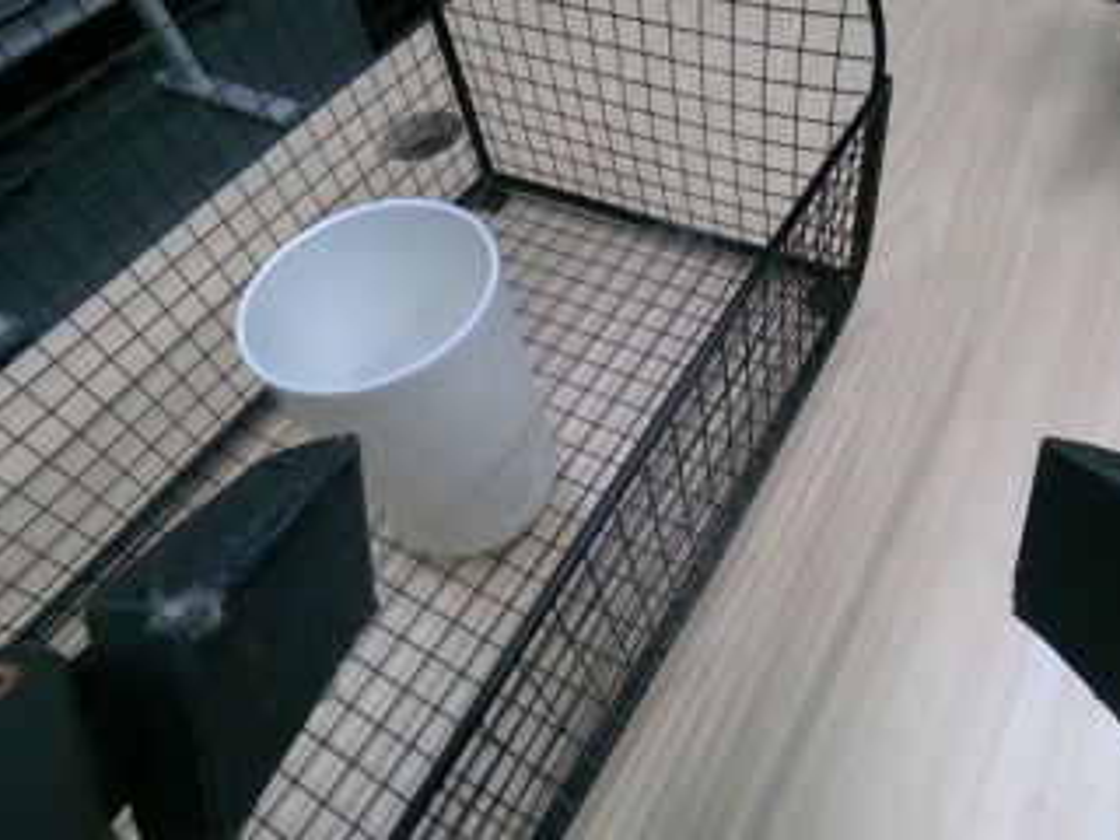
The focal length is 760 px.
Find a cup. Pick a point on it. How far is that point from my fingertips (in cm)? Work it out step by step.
Where the fingertips would meet: at (695, 463), depth ≈ 11.2 cm
Cup: at (411, 386), depth ≈ 18.6 cm
Ahead = object depth - fingertip depth = 18.6 - 11.2 = 7.4 cm
Right of the fingertips ≈ -6.2 cm
Down from the fingertips ≈ -1.4 cm
Distance = √(ahead² + right² + down²) = √(7.4² + (-6.2)² + (-1.4)²) = 9.8 cm
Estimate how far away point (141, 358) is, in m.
0.362
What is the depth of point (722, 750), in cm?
22.7
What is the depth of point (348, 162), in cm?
44.2
